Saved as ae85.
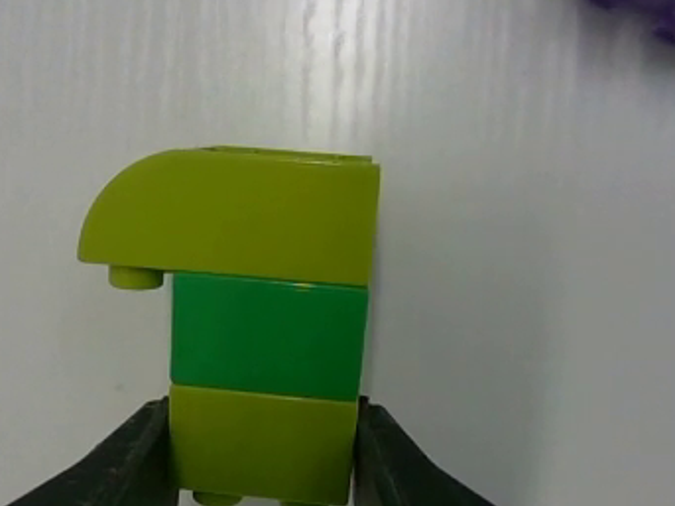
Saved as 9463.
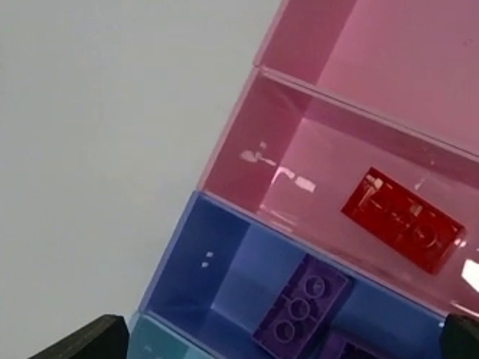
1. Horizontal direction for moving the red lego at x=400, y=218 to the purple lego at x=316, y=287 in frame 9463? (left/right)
left
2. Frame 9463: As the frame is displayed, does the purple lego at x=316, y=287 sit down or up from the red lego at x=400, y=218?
down
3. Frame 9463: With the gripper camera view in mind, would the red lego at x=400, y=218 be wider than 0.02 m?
yes
